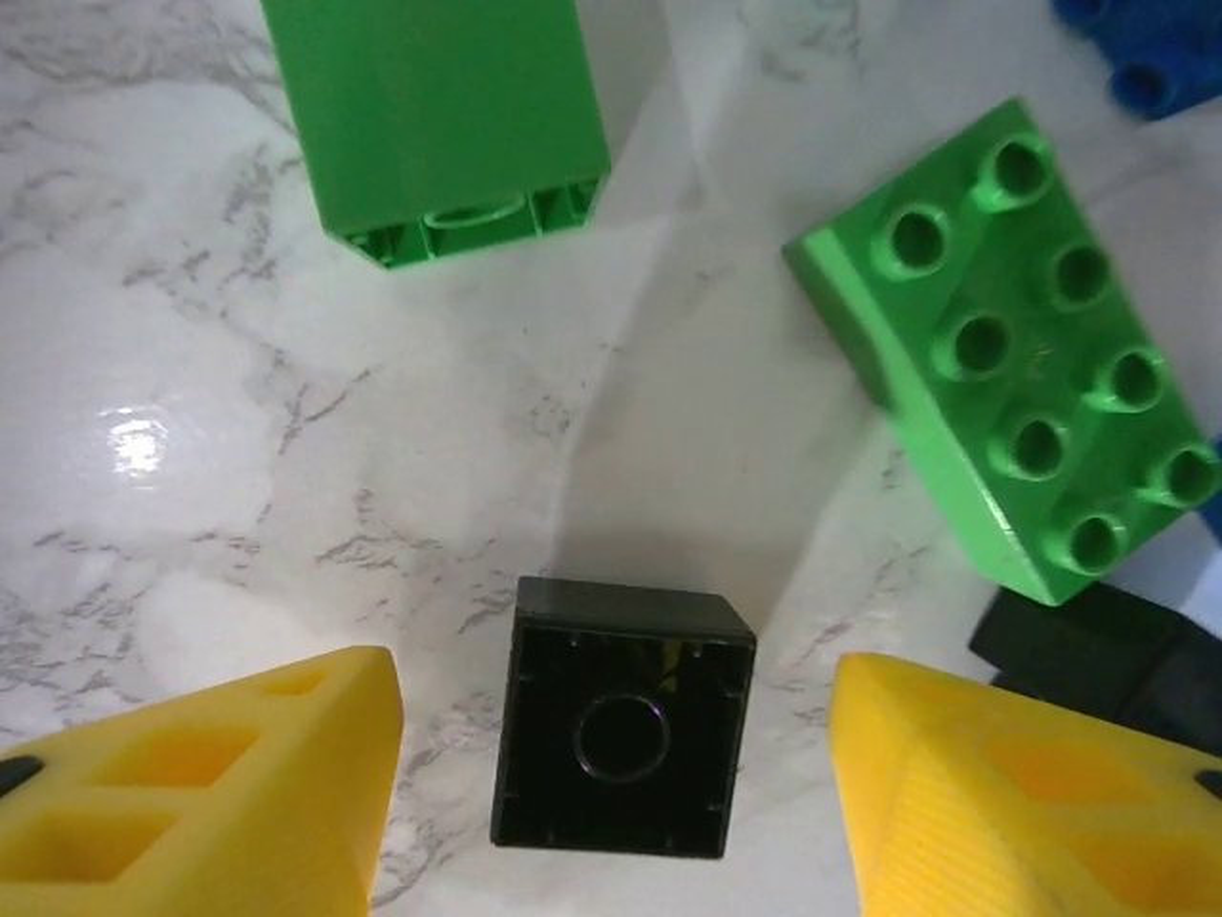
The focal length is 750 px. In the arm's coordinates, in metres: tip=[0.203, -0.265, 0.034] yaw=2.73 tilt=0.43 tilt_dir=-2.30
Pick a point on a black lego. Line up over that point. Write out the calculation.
Black lego: at (621, 717)
Going straight down, the gripper lands at: (613, 679)
Gap right in the image ≈ 0.001 m
Gap up in the image ≈ -0.006 m
Image right, in the arm's axes = (cos(yaw), sin(yaw)) = (cos(2.73), sin(2.73)) = (-0.916, 0.400)
Image up, in the arm's axes = (-sin(yaw), cos(yaw)) = (-0.400, -0.916)
Move = gap right × image right + gap up × image up = 0.001 × (-0.916, 0.400) + (-0.006) × (-0.400, -0.916) = (0.001, 0.006) m
Goal = tip + move = (0.203, -0.265) + (0.001, 0.006) = (0.204, -0.259) m
Distance to move = √(0.001² + 0.006²) = 0.006 m
Lined up before the move (within 0.02 m)? 0.006 < 0.02, so yes
